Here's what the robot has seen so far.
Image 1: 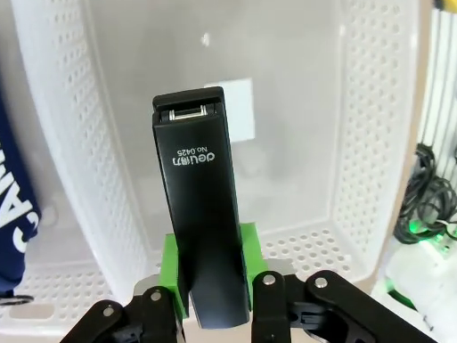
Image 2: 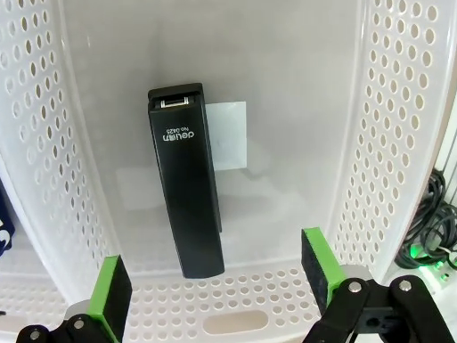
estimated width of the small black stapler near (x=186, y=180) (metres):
0.029
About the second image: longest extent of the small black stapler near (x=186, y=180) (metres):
0.120
